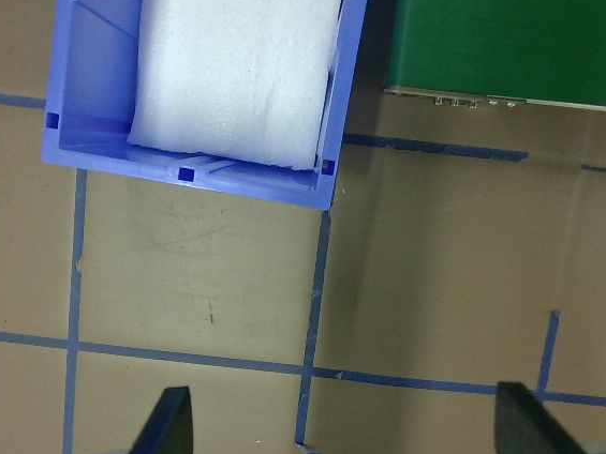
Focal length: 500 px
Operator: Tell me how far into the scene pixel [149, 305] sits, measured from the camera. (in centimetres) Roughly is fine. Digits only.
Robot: 51
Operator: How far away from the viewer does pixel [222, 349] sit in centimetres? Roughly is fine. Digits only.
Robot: 51
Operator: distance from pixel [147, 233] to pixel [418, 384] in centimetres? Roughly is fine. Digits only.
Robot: 31
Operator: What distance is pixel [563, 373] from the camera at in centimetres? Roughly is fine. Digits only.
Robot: 52
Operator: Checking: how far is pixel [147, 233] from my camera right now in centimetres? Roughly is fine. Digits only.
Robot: 49
